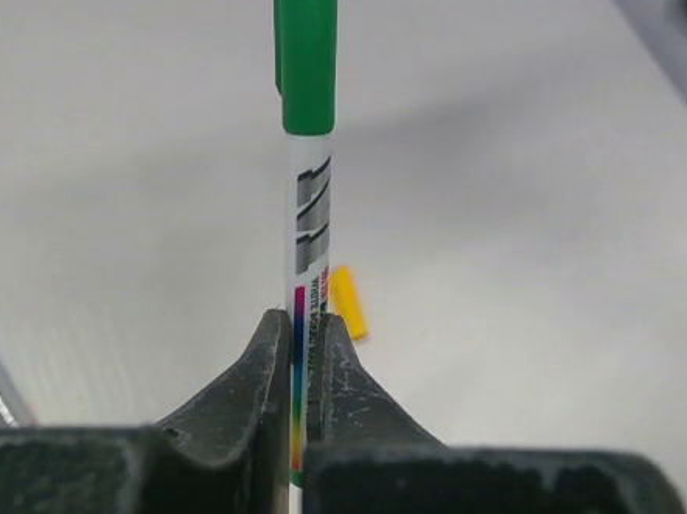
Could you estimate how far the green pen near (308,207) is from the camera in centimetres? That's 13.6 centimetres.
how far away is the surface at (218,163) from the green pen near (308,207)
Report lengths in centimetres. approx 23.3 centimetres
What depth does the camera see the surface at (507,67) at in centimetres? Estimated at 50.9 centimetres.
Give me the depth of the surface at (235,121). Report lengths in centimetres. I'd say 37.4 centimetres.
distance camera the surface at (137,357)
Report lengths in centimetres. The camera is 29.0 centimetres from the surface at (137,357).
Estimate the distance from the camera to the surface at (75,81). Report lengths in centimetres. Looks like 34.2 centimetres.
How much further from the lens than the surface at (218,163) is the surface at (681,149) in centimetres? Approximately 20.9 centimetres.
